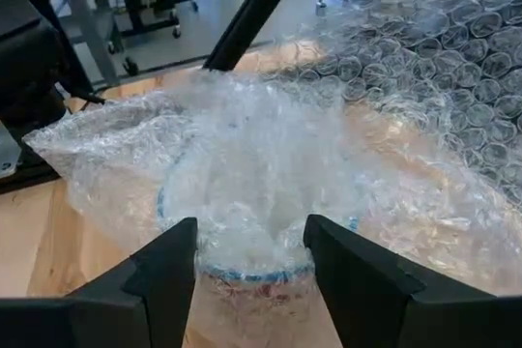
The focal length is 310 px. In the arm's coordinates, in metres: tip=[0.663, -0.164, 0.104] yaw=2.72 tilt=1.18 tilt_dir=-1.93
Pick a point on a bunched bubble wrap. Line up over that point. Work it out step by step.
Bunched bubble wrap: pixel (249, 253)
Where the gripper would land: (259, 241)
Gap right in the picture: about -0.003 m
Gap up in the picture: about -0.005 m
Picture right, in the arm's axes = (cos(yaw), sin(yaw)) = (cos(2.72), sin(2.72)) = (-0.912, 0.409)
Picture up, in the arm's axes = (-sin(yaw), cos(yaw)) = (-0.409, -0.912)
Move = gap right * picture right + gap up * picture up = -0.003 * (-0.912, 0.409) + (-0.005) * (-0.409, -0.912) = (0.005, 0.003) m
Target = tip + move = (0.663, -0.164) + (0.005, 0.003) = (0.668, -0.161) m
Distance to move = sqrt(0.005^2 + 0.003^2) = 0.006 m
Lined up before moving (within 0.02 m)? 0.006 < 0.02, so yes
